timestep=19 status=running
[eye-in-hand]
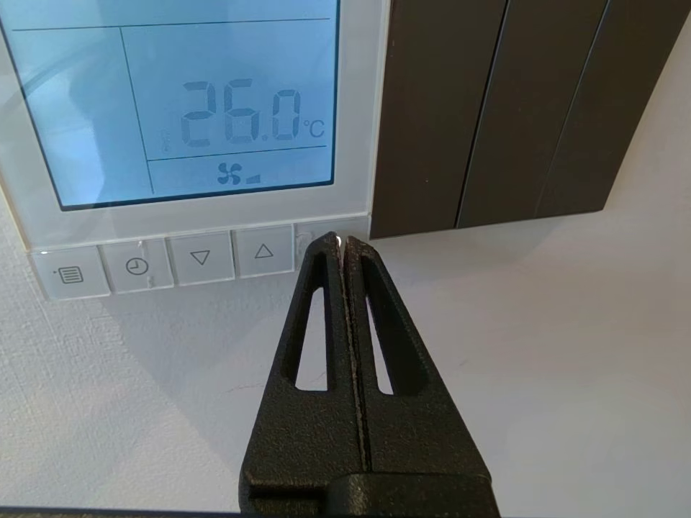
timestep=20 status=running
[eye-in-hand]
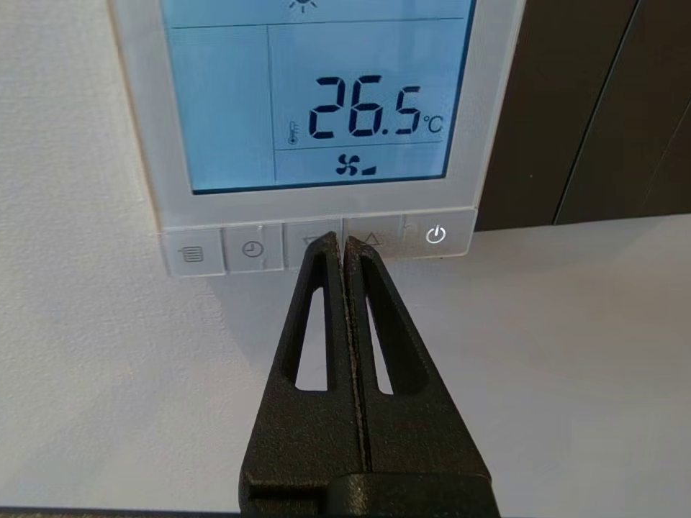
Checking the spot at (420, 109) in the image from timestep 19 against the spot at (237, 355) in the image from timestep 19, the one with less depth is the spot at (420, 109) in the image from timestep 19.
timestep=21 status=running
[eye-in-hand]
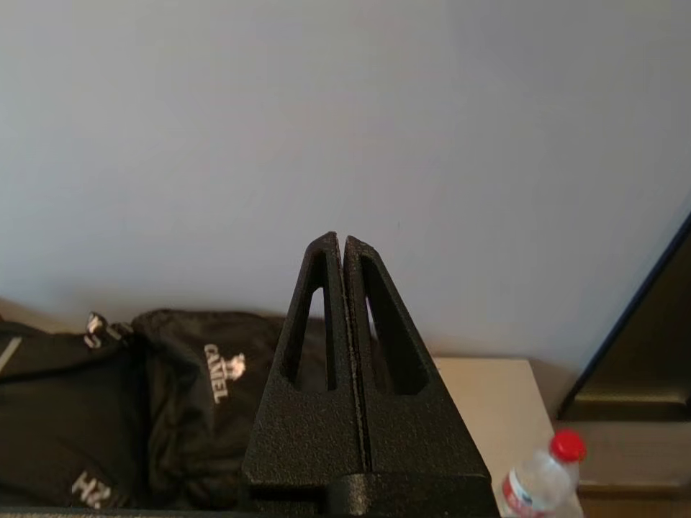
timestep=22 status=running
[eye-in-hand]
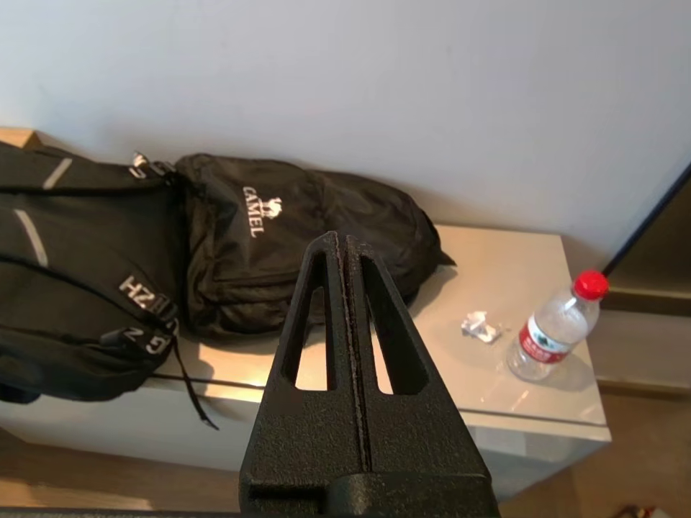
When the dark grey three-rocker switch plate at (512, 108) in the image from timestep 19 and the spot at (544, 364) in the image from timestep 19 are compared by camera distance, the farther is the spot at (544, 364) in the image from timestep 19.
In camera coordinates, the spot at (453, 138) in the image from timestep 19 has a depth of 5.0 inches.
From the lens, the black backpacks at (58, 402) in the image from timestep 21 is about 20.4 inches away.
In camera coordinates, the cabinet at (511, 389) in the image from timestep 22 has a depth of 25.7 inches.
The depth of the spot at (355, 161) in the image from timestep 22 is 29.3 inches.
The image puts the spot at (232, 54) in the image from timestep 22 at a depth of 24.2 inches.
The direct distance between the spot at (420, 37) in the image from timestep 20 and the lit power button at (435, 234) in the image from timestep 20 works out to 2.0 inches.
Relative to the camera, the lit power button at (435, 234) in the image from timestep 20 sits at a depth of 5.0 inches.
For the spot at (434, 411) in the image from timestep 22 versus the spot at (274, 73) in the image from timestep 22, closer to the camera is the spot at (434, 411) in the image from timestep 22.
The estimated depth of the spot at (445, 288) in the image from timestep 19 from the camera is 6.4 inches.
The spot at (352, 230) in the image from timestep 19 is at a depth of 4.8 inches.
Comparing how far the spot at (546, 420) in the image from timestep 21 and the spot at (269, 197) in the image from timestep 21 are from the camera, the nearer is the spot at (269, 197) in the image from timestep 21.
